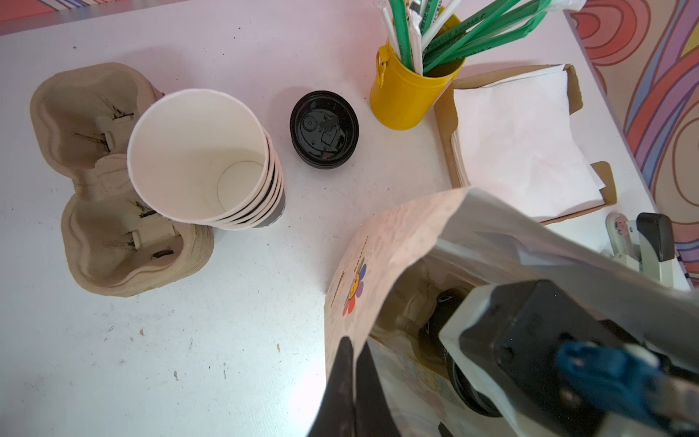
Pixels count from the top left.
Operator: depth of point [188, 328]
Robot: 30.6 cm.
Operator: Can you tell how far point [377, 389] is from the camera?
Robot: 6.8 cm.
Operator: Which is further into the scene, point [255, 305] or point [371, 166]?
Robot: Point [371, 166].
Operator: Of point [436, 113] and point [314, 305], which is a longer way from the camera?
Robot: Point [436, 113].
Operator: From point [314, 305], how far is point [436, 113]?
Robot: 33.0 cm.
Operator: Measure how far point [255, 305] and point [371, 166] are from each other.
Robot: 24.1 cm.
